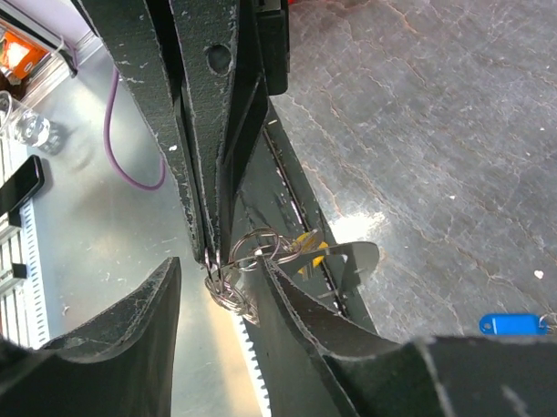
Prompt: What's the lateral misalignment of the blue key relative to the jaws? Answer in cm. Leave out the unit. Use signs: + is right.
Response: +24.8

Prompt: Estimate how much forward motion is left before the fingertips draw level with the blue key. Answer in cm. Leave out the unit.
Response: 6.6

